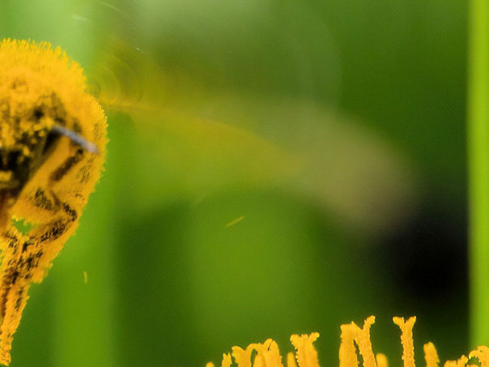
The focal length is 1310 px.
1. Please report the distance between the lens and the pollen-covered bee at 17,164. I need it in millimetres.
40 mm, roughly.
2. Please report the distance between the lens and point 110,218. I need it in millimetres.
58 mm, roughly.
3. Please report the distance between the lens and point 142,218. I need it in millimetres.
60 mm, roughly.
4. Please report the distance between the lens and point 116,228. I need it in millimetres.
59 mm, roughly.
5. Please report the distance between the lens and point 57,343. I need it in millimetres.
57 mm, roughly.
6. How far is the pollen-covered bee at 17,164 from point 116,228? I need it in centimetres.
Estimated: 1.9 cm.
